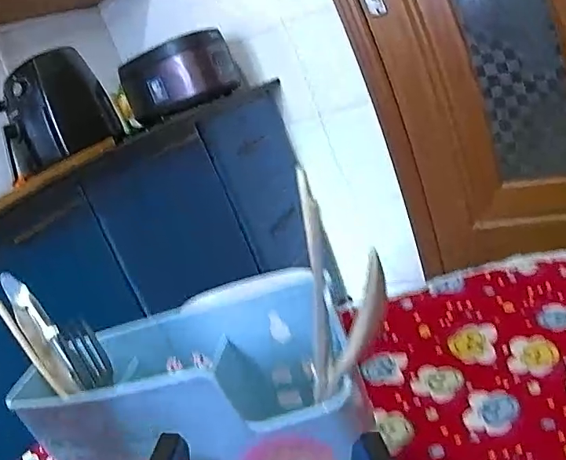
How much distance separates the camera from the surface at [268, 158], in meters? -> 1.359 m
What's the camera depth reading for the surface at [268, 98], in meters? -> 1.413 m
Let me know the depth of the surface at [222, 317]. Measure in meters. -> 0.252 m
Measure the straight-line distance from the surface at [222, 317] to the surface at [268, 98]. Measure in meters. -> 1.243 m
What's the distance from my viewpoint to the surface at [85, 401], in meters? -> 0.205 m
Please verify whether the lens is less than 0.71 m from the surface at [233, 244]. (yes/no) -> no
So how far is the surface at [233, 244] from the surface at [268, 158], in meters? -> 0.317 m
